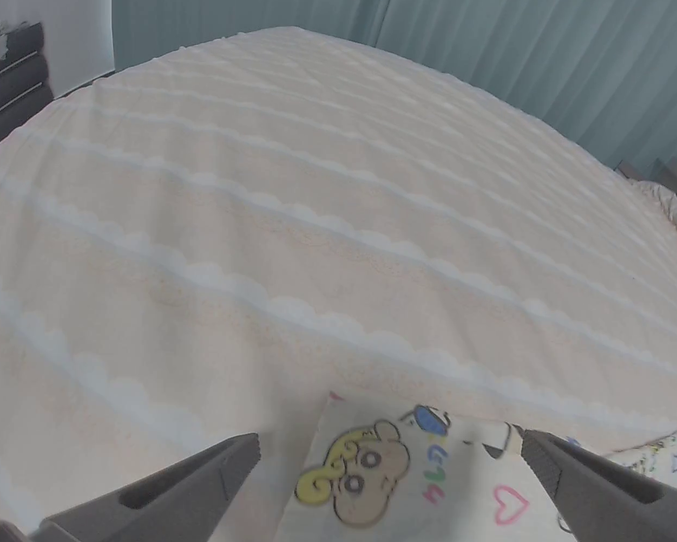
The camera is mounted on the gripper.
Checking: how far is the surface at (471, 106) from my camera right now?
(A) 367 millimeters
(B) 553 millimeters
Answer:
(B) 553 millimeters
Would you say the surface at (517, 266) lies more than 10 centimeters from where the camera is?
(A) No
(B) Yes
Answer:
(B) Yes
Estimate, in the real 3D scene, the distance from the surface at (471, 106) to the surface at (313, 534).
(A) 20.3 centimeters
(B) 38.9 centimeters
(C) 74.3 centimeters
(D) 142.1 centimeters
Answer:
(C) 74.3 centimeters
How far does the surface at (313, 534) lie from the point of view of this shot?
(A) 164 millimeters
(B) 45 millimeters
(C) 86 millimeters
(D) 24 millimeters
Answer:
(C) 86 millimeters
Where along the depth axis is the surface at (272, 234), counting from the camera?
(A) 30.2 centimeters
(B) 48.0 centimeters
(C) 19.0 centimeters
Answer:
(C) 19.0 centimeters
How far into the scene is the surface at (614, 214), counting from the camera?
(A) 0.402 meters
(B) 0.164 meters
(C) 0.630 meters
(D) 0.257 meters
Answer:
(A) 0.402 meters
